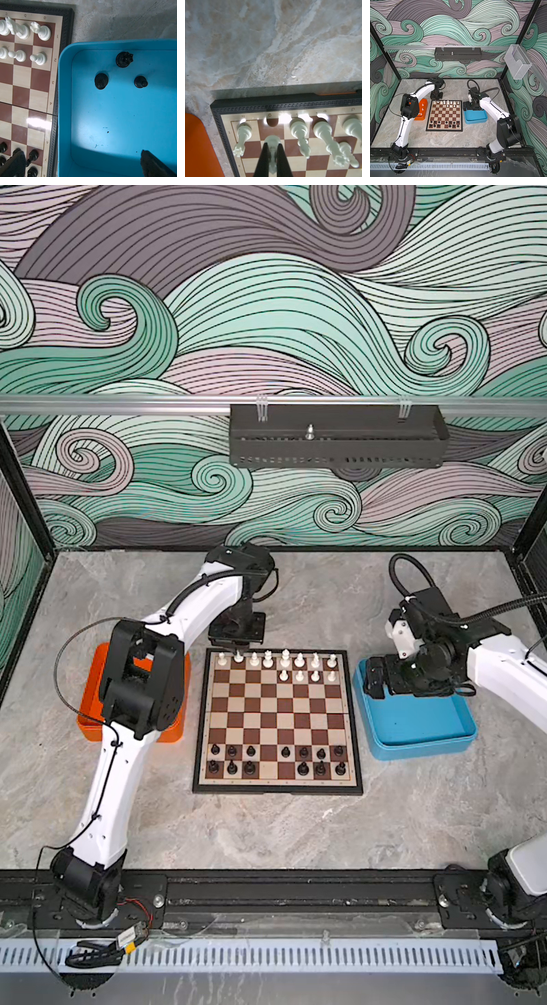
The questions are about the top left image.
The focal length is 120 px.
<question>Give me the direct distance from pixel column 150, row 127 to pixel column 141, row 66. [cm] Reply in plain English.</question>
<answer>Around 8.3 cm, point to point.</answer>
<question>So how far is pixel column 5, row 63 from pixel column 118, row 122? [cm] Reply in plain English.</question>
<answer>Roughly 19.7 cm in a straight line.</answer>
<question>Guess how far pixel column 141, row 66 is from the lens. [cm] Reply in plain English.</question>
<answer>That's 16.4 cm.</answer>
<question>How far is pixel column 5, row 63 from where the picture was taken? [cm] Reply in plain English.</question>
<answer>Pixel column 5, row 63 sits about 17.8 cm away.</answer>
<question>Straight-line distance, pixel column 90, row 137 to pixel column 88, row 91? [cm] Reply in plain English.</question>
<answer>approx 7.2 cm</answer>
